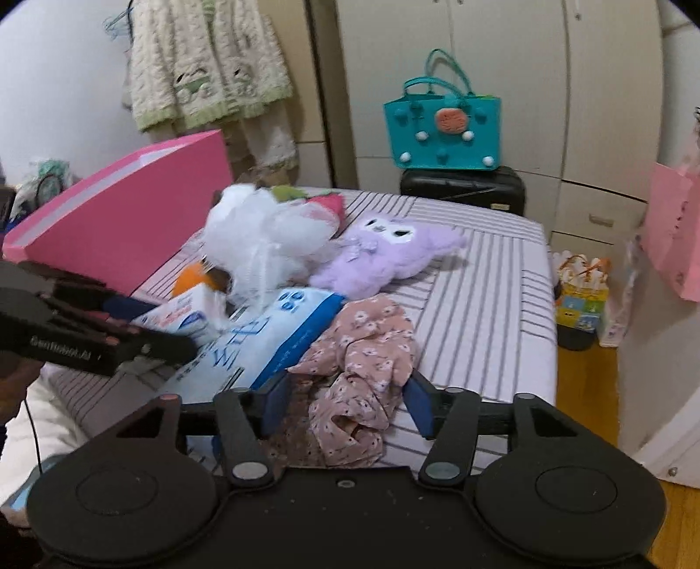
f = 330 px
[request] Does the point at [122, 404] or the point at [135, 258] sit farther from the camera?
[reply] I think the point at [135, 258].
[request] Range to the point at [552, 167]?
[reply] Estimated at 77.1 cm.
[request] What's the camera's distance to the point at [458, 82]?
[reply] Approximately 73.3 cm.
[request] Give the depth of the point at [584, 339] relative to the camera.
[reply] 89.9 cm or so.
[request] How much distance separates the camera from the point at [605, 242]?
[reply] Roughly 81.9 cm.
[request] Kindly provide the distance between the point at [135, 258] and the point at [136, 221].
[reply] Roughly 3.7 cm in a straight line.
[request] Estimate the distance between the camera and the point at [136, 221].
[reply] That's 26.4 cm.
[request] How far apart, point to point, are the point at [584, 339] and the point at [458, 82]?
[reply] Close to 92.1 cm.
